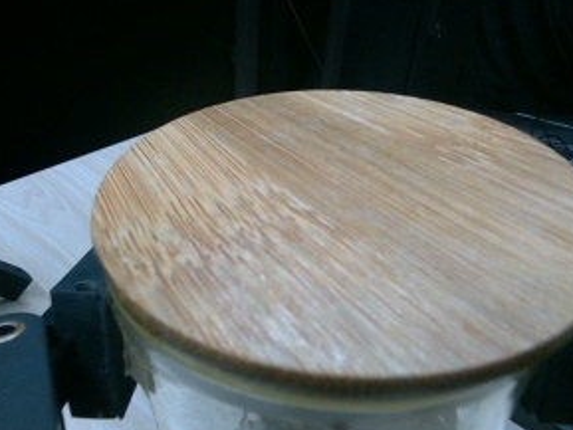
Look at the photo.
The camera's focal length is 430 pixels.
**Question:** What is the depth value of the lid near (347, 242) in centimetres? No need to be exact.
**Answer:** 7

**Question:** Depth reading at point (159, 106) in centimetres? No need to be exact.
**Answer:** 141

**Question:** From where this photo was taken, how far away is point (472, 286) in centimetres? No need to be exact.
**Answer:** 6

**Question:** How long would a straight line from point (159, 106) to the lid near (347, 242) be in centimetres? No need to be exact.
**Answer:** 145

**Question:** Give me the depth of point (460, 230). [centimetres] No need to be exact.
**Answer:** 7

